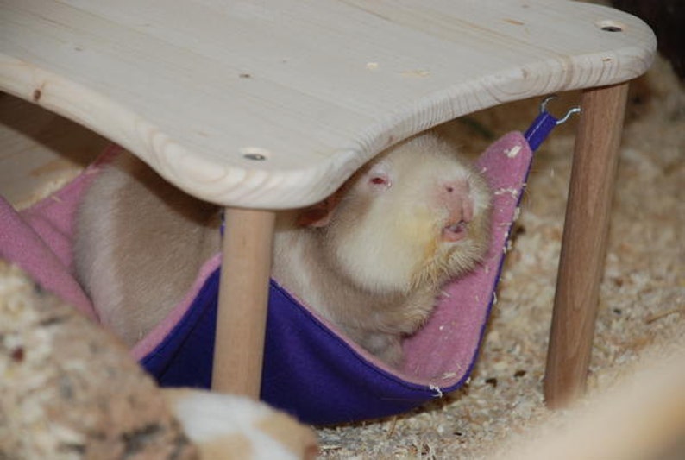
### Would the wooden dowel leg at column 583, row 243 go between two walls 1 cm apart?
no

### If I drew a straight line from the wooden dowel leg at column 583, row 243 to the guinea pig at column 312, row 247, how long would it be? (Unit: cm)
15.5

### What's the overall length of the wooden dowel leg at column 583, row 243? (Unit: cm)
17.3

